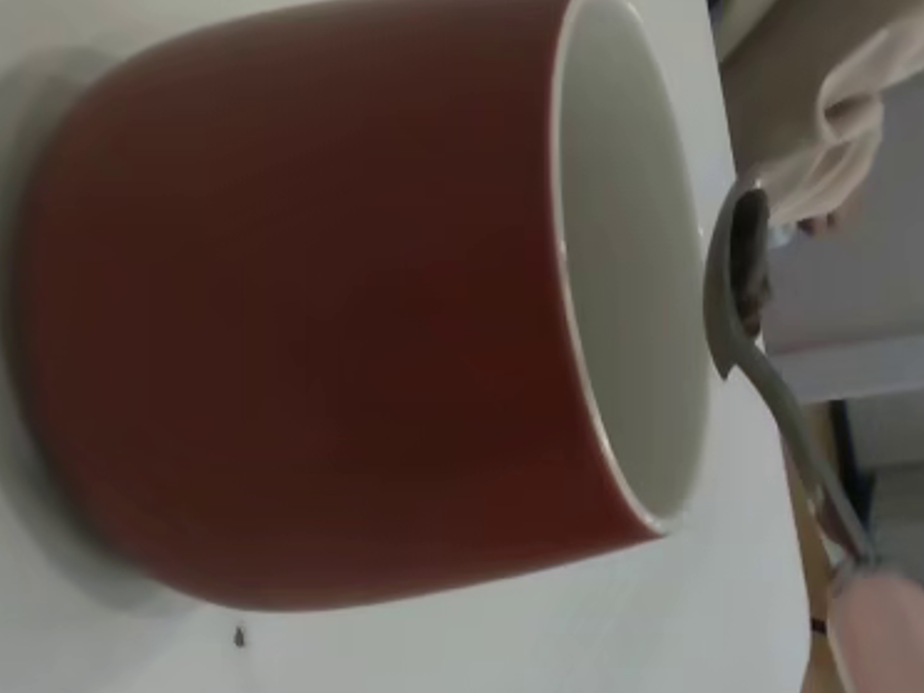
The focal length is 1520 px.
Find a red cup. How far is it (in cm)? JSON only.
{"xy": [356, 276], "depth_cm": 19.4}
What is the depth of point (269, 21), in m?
0.218
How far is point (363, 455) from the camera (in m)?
0.203
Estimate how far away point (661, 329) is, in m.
0.246
